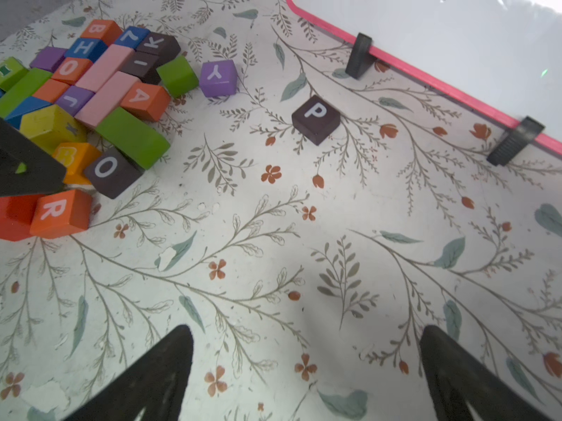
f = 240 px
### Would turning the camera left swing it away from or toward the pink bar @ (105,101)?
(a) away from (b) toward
b

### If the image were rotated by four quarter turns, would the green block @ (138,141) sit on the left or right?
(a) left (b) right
a

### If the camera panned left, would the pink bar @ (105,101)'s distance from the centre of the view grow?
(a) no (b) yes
a

